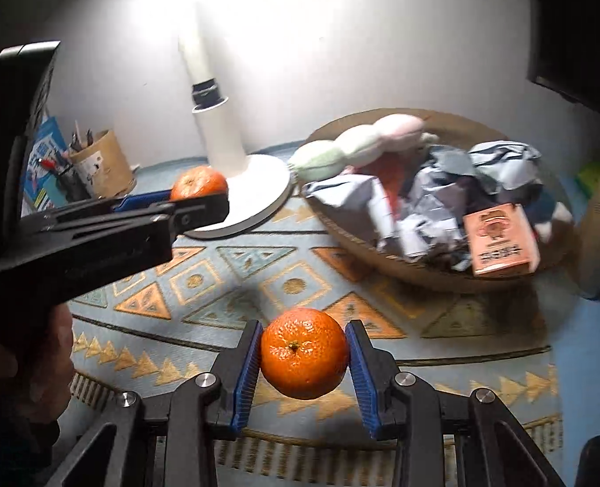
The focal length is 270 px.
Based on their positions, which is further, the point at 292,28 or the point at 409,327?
the point at 292,28

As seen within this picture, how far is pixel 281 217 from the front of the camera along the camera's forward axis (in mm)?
296

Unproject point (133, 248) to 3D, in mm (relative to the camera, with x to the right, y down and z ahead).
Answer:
(-60, 1, 85)

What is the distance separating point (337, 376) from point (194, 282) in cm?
19.7

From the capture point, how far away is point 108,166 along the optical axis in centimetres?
36.2

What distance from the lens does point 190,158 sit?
1.380 feet

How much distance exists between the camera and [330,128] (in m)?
0.283

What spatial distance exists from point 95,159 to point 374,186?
16.92 inches

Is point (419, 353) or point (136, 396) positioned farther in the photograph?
point (419, 353)

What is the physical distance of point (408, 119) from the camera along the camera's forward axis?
0.625 ft

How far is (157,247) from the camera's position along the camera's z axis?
94 mm

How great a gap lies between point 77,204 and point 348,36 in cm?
32.8

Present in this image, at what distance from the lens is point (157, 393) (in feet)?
0.568

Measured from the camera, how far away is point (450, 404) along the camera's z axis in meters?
0.062

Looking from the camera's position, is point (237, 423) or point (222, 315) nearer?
point (237, 423)

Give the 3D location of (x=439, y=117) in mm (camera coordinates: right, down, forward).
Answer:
(179, -165, 292)

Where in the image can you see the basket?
(386, 263)

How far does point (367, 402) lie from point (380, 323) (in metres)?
0.133
